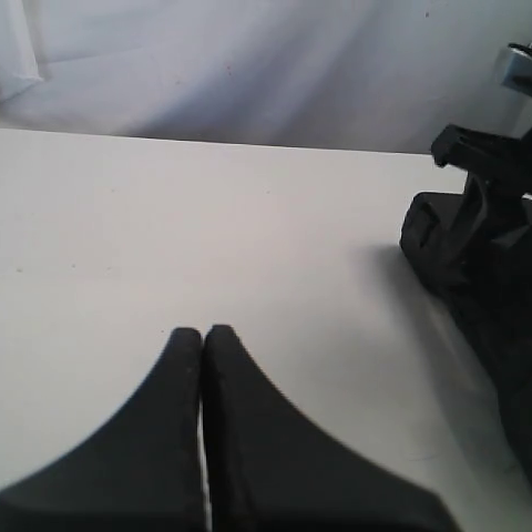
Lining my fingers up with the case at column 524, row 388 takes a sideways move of 0.18 m to the right.
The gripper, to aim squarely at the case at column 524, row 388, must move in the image down.
